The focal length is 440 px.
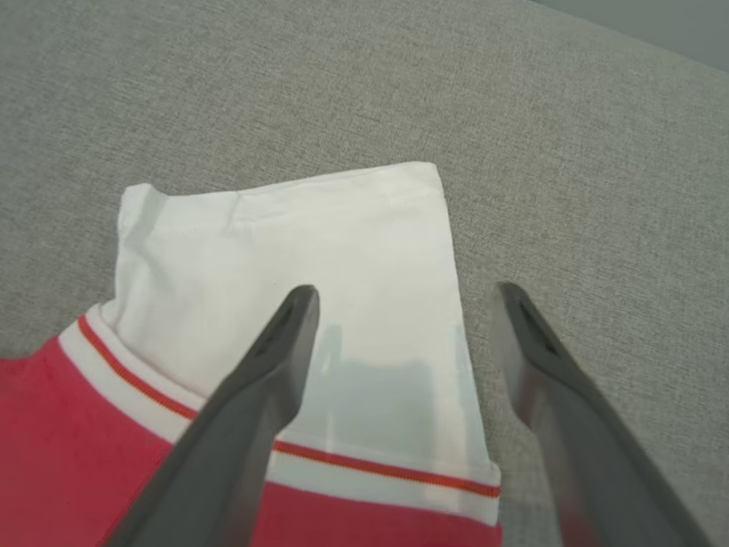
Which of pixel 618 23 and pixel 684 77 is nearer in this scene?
pixel 684 77

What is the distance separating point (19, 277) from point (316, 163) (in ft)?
0.398

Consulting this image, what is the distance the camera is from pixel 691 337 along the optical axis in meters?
0.177

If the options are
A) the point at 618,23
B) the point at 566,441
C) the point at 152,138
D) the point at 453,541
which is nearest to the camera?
the point at 566,441

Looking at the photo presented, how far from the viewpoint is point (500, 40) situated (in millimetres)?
218

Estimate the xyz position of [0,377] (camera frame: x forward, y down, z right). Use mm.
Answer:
(149, 35, -121)

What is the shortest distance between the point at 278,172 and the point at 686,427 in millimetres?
196

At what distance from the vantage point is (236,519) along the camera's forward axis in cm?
6.6

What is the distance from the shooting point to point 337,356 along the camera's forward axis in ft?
0.539

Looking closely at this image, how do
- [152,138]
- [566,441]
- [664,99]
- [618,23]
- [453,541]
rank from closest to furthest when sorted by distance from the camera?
1. [566,441]
2. [453,541]
3. [152,138]
4. [664,99]
5. [618,23]

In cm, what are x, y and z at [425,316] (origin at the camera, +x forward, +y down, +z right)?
(16.8, 1.6, 2.4)

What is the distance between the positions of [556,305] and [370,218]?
0.278ft

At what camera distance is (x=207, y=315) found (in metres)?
0.157

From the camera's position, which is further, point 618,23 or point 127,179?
point 618,23

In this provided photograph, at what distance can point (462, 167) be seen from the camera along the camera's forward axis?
0.628 ft

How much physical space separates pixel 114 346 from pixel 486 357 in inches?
5.16

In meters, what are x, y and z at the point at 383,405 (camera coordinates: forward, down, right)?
(0.161, 0.048, 0.007)

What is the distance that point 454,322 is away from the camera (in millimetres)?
168

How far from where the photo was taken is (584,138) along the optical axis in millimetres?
202

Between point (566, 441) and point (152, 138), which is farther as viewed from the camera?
point (152, 138)

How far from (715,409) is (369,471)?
144mm

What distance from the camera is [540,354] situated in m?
0.085

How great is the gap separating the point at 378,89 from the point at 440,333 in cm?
11.6
